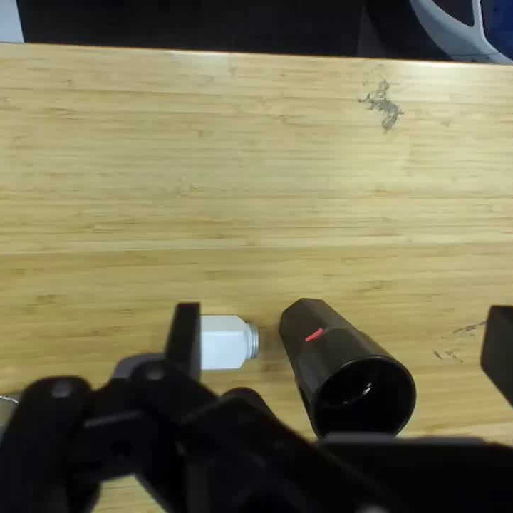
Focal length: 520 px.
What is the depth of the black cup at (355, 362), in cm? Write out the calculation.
Actual span ≈ 7.1 cm
Opposite edges: (298, 383), (387, 352)
Span in pixels = √((387 - 298)² + (383 - 352)²) = 94 px
Depth = focal length · actual span / span in pixels = 520 · 7.1 / 94 = 39.3 cm
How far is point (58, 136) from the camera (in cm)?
39.3
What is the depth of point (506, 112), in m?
0.468
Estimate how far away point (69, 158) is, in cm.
40.0
